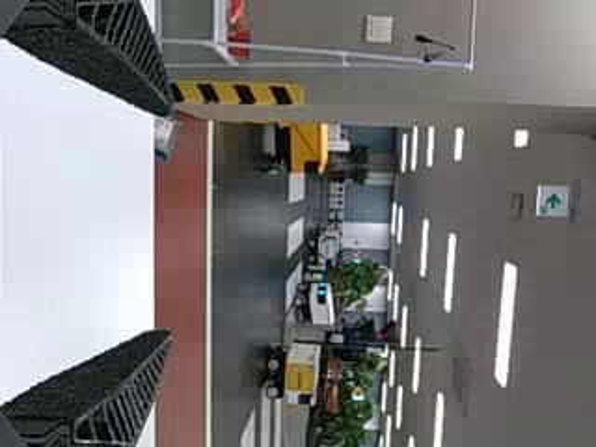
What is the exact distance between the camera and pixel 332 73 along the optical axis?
199.7 centimetres

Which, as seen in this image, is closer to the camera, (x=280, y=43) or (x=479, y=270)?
(x=280, y=43)

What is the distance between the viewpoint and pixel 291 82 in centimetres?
204.1

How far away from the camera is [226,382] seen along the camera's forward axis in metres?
3.910

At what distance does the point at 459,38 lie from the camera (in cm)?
188.7

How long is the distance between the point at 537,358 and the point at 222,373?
2792 mm

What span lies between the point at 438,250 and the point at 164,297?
573.0 centimetres

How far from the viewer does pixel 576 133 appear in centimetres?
252.3

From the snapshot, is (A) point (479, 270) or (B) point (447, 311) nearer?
(A) point (479, 270)

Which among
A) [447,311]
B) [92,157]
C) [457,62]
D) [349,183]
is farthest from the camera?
[349,183]

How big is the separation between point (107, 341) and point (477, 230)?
5.220 meters

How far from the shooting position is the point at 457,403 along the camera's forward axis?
5490 mm

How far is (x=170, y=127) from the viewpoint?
208.1cm

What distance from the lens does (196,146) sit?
293.1 centimetres

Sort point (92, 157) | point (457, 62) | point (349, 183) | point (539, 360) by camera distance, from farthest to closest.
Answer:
point (349, 183) > point (539, 360) > point (457, 62) > point (92, 157)

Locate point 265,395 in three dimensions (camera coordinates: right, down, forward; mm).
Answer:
(-422, 2307, 5452)

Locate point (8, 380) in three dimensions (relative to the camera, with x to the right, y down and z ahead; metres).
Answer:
(-0.237, 0.130, 0.353)

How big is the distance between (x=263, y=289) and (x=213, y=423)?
1926 mm

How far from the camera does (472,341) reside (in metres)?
5.039

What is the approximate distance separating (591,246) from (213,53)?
2.651m

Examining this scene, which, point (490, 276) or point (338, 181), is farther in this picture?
point (338, 181)

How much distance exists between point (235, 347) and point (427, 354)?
4682 mm

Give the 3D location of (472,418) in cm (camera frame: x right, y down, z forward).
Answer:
(218.4, 244.4, 485.0)
